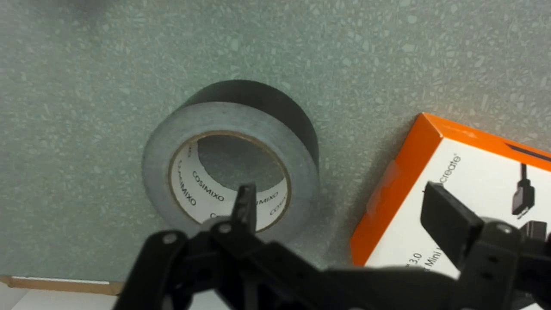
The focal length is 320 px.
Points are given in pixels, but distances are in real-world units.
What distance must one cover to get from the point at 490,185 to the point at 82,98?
0.29 meters

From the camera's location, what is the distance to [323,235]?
281 mm

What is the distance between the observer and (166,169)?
20.2 cm

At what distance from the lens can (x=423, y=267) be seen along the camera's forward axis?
0.730ft

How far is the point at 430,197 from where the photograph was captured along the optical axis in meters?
0.15

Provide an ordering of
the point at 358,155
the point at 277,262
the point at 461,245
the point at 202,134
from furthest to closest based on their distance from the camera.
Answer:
the point at 358,155
the point at 202,134
the point at 461,245
the point at 277,262

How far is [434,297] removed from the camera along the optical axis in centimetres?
8.5

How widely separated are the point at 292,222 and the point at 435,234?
0.09m

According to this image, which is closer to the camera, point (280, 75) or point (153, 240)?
point (153, 240)

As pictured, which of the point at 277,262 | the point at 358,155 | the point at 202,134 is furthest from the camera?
the point at 358,155

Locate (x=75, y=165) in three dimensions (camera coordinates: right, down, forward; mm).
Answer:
(-176, 8, 275)

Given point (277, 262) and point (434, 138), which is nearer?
point (277, 262)

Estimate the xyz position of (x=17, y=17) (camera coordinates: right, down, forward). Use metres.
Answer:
(-0.181, -0.097, 0.221)

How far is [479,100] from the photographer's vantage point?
0.689 ft

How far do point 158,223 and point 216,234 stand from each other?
20.7cm

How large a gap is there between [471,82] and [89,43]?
0.26 m

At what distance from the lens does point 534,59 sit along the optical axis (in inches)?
7.66

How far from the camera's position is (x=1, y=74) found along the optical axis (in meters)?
0.24

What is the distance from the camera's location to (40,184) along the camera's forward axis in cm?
28.9

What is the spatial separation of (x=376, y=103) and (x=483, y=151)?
2.78 inches

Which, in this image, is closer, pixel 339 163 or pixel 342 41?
pixel 342 41

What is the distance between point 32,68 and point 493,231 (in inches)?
11.94

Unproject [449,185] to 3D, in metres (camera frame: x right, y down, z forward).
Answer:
(0.105, 0.018, 0.192)
